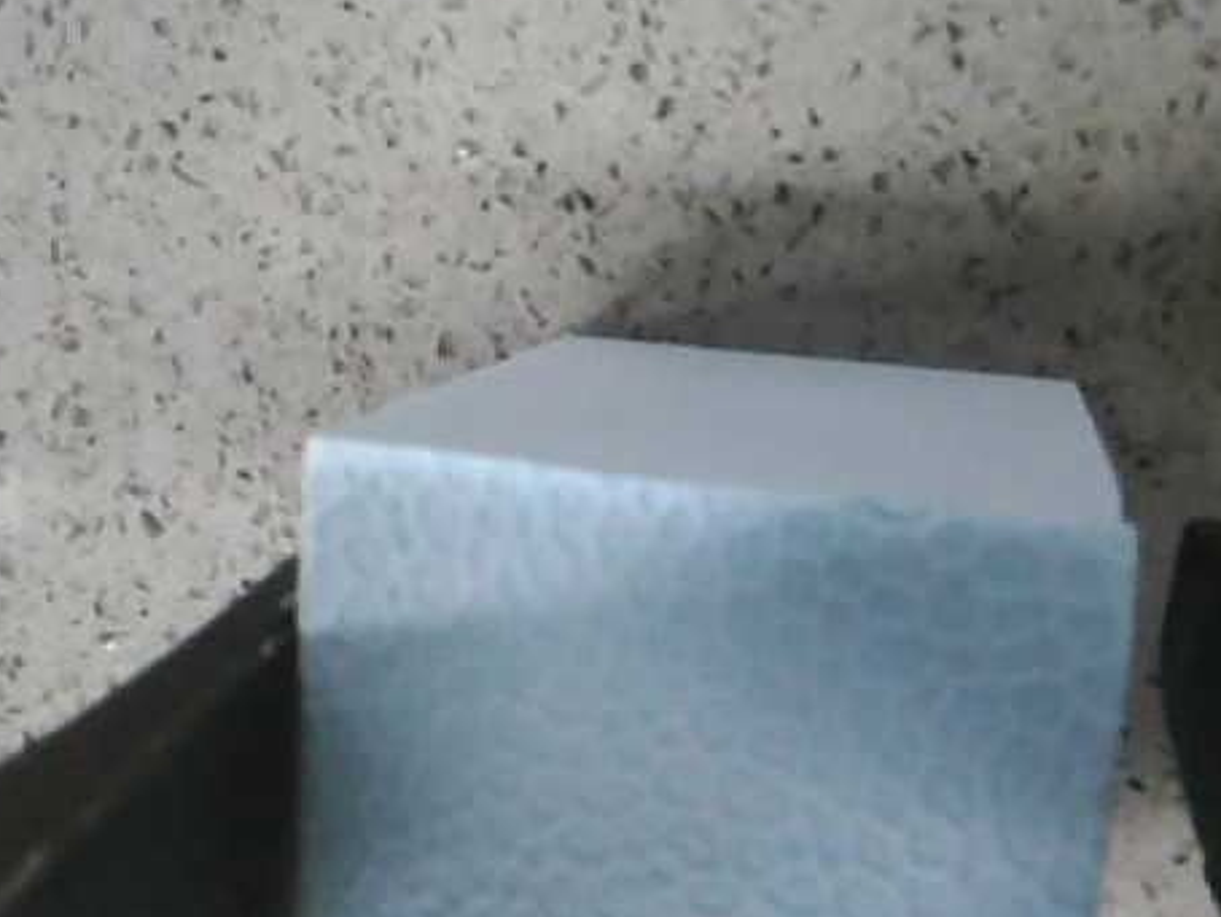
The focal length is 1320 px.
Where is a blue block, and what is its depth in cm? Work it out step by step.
Location: (705, 649)
Edges: (305, 642), (1128, 642)
Size in pixels = 1128 - 305 = 823 px
Physical size: about 5.7 cm
Depth = focal length * physical size / size in pixels = 1320 * 5.7 / 823 = 9.1 cm
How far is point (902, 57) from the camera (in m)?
0.148
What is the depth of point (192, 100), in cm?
16.2
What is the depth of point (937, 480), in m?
0.096
